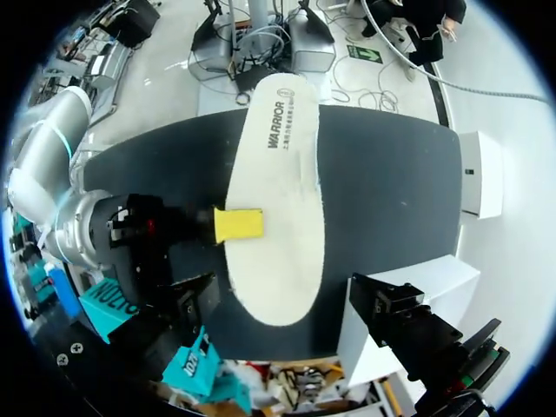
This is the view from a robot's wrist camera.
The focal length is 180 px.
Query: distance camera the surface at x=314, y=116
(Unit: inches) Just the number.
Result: 6.0
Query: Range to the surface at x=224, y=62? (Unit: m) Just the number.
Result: 0.695
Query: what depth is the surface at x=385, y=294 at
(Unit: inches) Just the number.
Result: 2.7
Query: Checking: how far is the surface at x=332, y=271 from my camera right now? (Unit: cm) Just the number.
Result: 37.7
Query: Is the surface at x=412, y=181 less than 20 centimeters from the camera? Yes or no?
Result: no
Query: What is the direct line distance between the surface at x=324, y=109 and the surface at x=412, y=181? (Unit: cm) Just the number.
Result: 25.4
